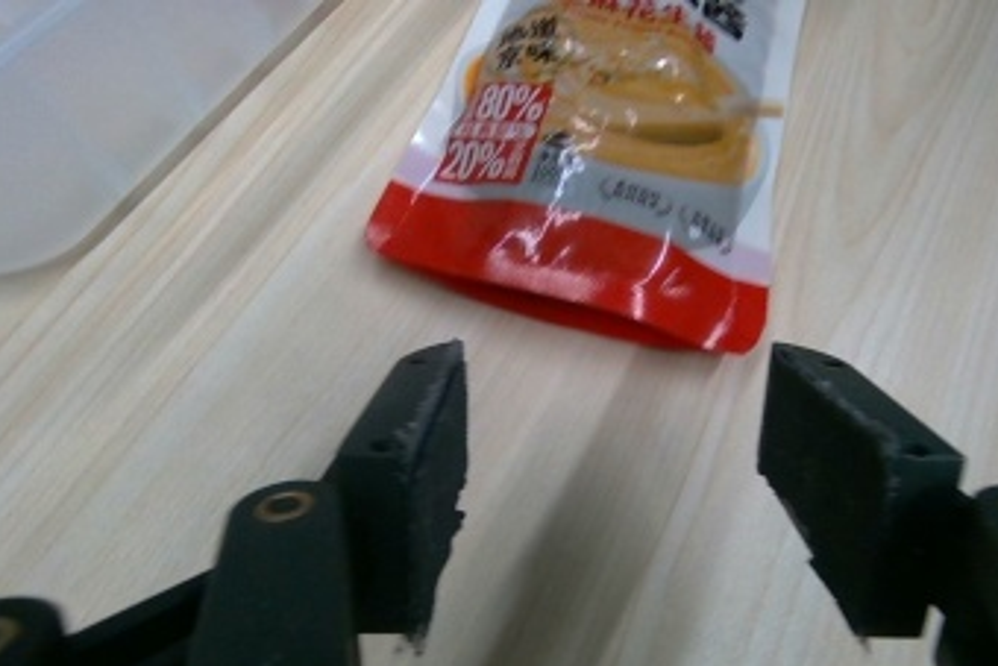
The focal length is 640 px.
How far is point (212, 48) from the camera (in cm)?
14.3
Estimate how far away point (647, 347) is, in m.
0.148
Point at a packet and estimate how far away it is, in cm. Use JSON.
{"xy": [576, 198], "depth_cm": 13.7}
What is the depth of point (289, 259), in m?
0.148
